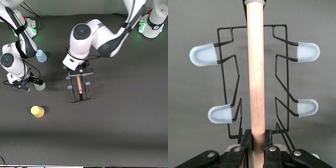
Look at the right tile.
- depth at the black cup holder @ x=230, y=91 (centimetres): 42.2
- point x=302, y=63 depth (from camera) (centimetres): 40.6
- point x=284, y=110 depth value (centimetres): 43.6
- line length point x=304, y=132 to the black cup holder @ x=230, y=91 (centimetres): 26.0
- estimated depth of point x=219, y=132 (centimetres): 44.8
